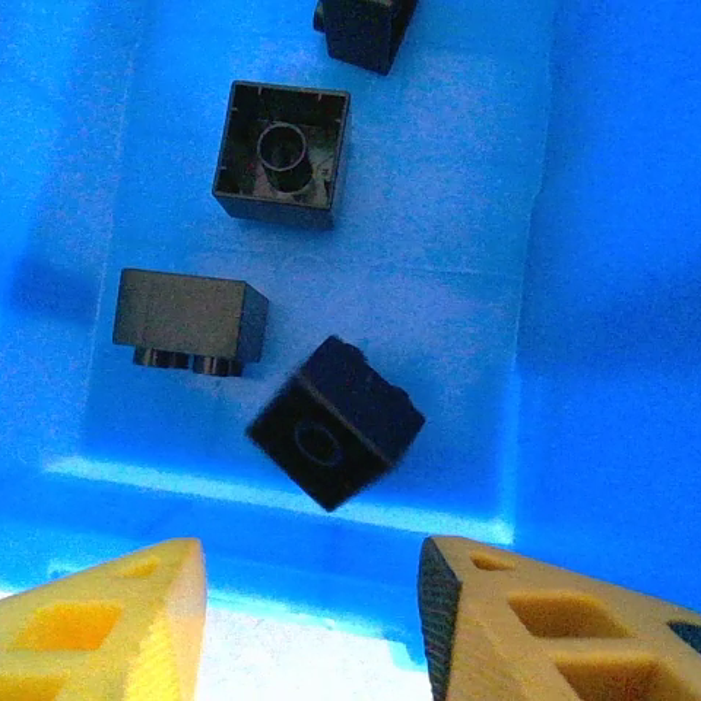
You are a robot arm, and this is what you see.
Where does the black square lego at 279,164 lie vertically with respect to the gripper's line of approach, according to the wrist camera? Reply in plain English.
Roughly 4.9 cm up.
Sideways move to line up with the black square lego at 279,164, please. Reply in plain English.
Looks like 0.9 cm left.
how far do I still have to push forward to be even with the black square lego at 279,164
Reply in plain English.
Approx. 10.0 cm.
